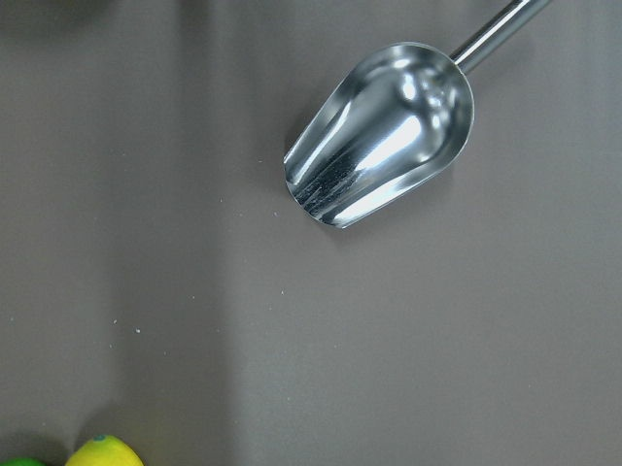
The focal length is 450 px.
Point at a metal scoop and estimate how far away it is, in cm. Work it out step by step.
Location: (384, 131)
Opposite edges: (375, 53), (465, 143)
Size in the image = √((465 - 375)² + (143 - 53)²) = 127 px
True size ≈ 9.0 cm
Distance from the camera = focal length · true size / size in the image = 450 · 9.0 / 127 = 31.9 cm
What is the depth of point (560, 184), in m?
0.365
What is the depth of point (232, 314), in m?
0.360
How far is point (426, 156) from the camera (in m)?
0.333
